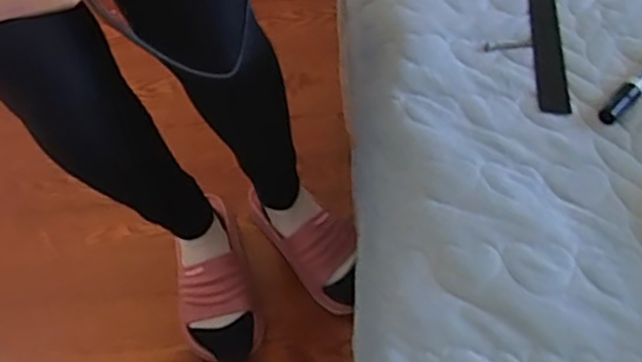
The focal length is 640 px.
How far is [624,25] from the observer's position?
0.509m

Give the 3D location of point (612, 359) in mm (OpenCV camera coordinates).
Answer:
(159, 95, 357)

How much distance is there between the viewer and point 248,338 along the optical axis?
2.727 ft

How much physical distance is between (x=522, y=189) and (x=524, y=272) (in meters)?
0.061

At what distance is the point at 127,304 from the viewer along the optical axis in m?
0.917

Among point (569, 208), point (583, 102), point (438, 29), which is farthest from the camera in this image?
point (438, 29)

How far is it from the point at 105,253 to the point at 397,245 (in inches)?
25.64

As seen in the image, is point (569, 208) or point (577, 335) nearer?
point (577, 335)

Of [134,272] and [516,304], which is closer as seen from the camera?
[516,304]

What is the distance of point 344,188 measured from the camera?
3.115ft

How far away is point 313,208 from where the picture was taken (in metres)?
0.889

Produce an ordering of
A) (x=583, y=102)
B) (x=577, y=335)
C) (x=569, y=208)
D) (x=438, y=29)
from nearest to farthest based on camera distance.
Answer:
1. (x=577, y=335)
2. (x=569, y=208)
3. (x=583, y=102)
4. (x=438, y=29)

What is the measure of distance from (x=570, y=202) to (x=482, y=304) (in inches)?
3.77

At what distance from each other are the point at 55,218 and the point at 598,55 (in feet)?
2.676

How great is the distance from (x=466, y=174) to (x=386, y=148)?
0.063 meters

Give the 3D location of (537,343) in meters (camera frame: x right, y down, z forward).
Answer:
(0.121, 0.088, 0.367)

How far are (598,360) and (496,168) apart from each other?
0.433ft

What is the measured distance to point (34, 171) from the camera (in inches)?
41.36

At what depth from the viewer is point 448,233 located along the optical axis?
40.9 cm

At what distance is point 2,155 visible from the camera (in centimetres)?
106.7

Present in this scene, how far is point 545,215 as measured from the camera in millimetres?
408

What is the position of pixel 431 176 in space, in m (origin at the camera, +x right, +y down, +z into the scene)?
(0.075, -0.005, 0.432)
